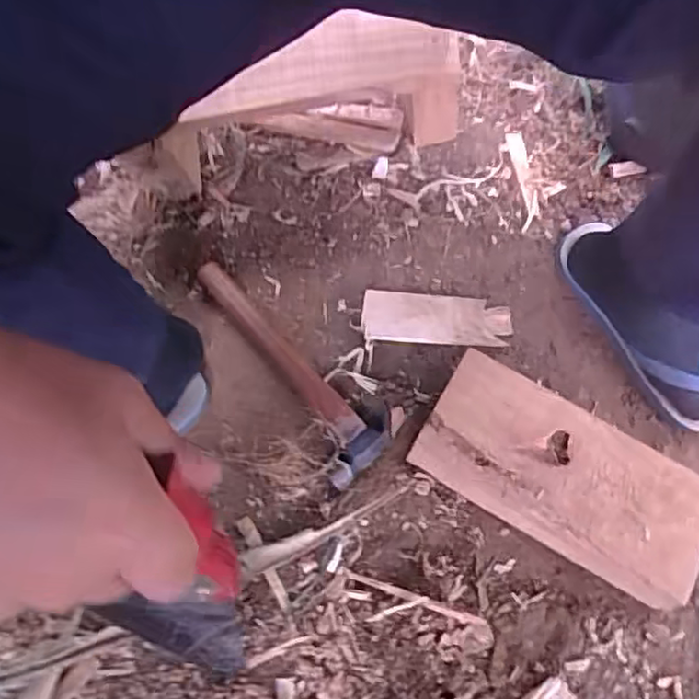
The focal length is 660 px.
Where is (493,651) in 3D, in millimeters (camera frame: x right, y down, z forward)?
(122, 256, 559)

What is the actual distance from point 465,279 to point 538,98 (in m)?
0.254

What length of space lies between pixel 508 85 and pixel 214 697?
0.727 meters

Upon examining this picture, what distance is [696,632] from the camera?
611 mm

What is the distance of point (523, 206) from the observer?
0.758 meters

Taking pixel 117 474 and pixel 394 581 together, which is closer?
pixel 117 474

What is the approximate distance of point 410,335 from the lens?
695mm

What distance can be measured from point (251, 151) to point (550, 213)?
0.368m

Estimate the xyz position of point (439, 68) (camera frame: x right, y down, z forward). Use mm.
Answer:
(91, -284, 667)

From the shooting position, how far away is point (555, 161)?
2.583 ft

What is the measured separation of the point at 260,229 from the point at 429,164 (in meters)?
0.216

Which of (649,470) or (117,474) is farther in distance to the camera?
(649,470)

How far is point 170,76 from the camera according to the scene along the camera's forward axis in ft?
1.315

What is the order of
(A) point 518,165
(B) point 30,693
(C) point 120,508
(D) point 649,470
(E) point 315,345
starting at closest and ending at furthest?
1. (C) point 120,508
2. (B) point 30,693
3. (D) point 649,470
4. (E) point 315,345
5. (A) point 518,165

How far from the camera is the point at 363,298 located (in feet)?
2.362

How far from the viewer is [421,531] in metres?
0.619

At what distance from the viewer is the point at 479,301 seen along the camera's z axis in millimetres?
714

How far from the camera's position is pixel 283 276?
2.395 feet

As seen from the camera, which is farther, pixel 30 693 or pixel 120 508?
pixel 30 693

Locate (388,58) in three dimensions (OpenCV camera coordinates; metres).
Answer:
(0.040, -0.296, 0.672)

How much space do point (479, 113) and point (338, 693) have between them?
2.141ft

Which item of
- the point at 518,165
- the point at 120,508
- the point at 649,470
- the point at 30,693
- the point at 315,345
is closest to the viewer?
the point at 120,508

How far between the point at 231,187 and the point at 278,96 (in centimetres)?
16.0
